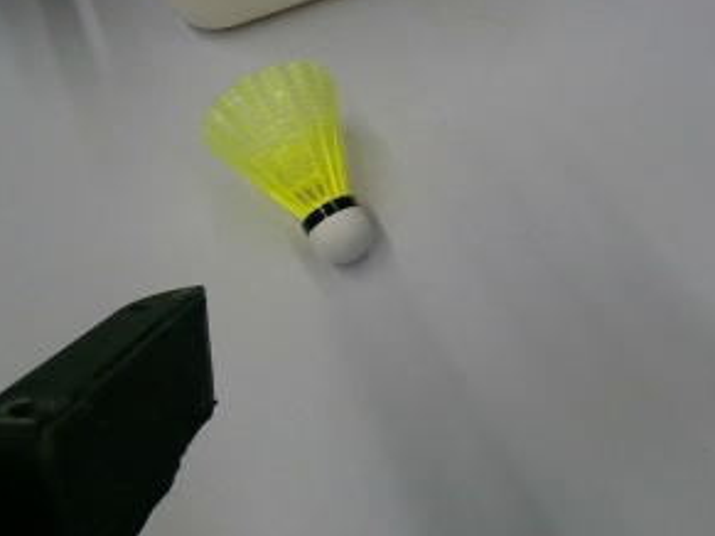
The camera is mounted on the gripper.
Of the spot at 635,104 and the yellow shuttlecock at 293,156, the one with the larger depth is the spot at 635,104.
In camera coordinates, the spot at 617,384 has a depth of 0.20 meters.
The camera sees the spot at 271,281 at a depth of 0.24 meters.
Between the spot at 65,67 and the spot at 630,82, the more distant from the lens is the spot at 65,67.
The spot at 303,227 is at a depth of 0.23 meters.
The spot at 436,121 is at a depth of 0.28 meters.
